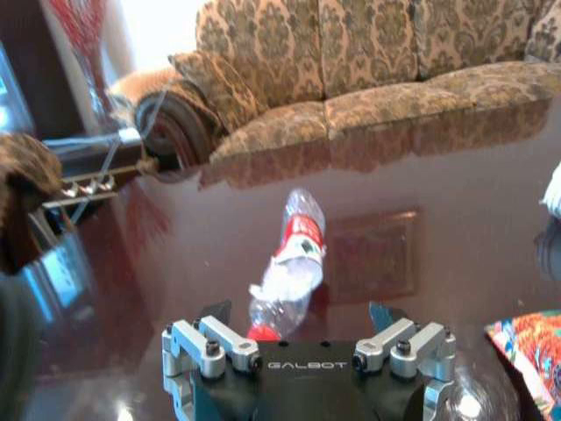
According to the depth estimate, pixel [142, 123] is 130.1 cm from the camera.
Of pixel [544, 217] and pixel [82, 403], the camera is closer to pixel [82, 403].
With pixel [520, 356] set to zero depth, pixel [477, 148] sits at 36.7 cm.
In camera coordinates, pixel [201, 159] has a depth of 133.1 cm.
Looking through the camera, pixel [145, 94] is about 127.6 cm away.
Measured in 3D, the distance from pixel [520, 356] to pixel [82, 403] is 40.1 cm.
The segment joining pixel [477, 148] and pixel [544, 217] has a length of 25.4 cm.
